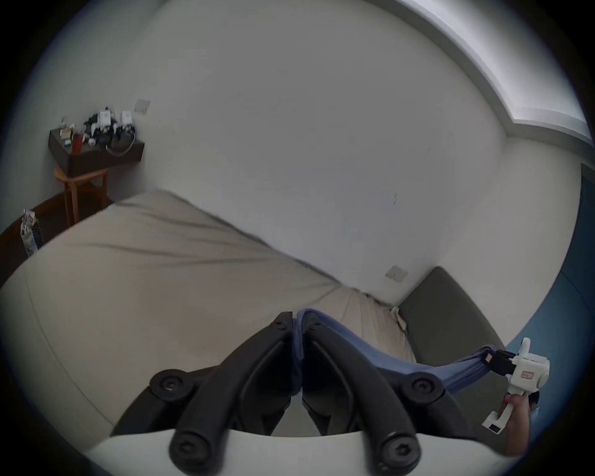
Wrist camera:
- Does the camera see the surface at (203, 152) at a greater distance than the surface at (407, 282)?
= No
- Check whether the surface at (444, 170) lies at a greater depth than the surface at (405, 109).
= Yes
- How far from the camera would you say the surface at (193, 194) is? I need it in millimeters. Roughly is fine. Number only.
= 953
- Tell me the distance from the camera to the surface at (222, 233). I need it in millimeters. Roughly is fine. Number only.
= 913
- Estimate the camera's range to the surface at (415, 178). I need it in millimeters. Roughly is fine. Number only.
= 836
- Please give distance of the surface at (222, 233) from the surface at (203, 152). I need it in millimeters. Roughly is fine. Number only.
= 488
